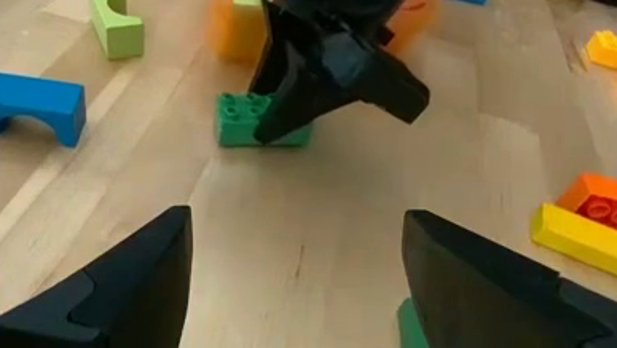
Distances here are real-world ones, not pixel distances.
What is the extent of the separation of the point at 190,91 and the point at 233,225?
126 millimetres

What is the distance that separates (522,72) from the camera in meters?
0.510

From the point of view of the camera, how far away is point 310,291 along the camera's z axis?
0.292m

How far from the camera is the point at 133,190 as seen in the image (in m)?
0.308

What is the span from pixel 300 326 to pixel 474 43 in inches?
14.41

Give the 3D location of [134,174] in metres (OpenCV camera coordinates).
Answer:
(-0.110, 0.001, 0.316)

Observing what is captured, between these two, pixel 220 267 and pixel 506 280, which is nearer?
pixel 506 280

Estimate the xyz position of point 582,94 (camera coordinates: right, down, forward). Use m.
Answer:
(0.248, -0.073, 0.506)

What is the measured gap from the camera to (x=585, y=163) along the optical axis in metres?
0.432

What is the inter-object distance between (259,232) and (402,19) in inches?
8.51

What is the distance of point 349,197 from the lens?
0.348m

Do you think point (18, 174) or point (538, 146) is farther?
point (538, 146)

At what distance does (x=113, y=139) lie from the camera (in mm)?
331

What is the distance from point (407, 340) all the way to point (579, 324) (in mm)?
225

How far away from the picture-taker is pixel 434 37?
51.8 cm

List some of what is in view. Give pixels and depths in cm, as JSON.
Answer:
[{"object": "lime arch", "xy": [117, 21], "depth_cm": 37.1}, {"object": "blue arch", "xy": [31, 106], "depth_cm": 29.4}]

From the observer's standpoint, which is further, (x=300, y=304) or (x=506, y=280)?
(x=300, y=304)

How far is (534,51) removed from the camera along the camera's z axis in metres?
0.543
